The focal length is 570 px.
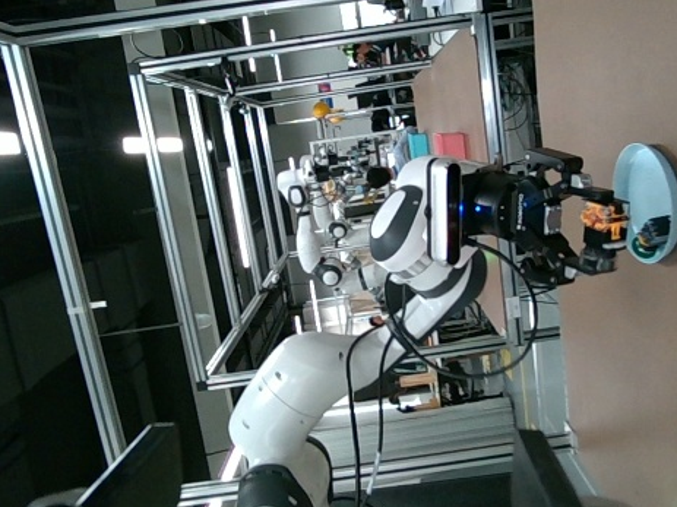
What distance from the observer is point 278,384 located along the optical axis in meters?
0.633

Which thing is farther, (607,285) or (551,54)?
(551,54)

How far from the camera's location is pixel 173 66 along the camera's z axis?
2.049 m

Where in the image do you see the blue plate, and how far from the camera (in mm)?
(642, 183), 809 mm

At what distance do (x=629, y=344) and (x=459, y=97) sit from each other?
63.25 inches

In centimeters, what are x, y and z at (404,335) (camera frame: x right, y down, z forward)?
(7.4, 9.1, 63.4)

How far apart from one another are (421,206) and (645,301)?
527 mm

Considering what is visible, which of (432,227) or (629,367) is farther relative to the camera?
(629,367)

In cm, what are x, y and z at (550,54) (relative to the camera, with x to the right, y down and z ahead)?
(45.7, -43.0, 117.0)

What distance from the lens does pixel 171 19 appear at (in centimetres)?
131.8

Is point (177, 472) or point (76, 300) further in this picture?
point (76, 300)

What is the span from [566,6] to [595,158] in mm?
305

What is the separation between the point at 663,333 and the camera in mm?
843

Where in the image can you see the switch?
[598,227]

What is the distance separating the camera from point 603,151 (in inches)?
38.27

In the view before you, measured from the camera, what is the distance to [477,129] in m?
2.097

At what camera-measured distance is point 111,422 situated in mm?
1458

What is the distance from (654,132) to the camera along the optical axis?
0.780 meters

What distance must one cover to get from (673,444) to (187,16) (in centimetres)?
130.0
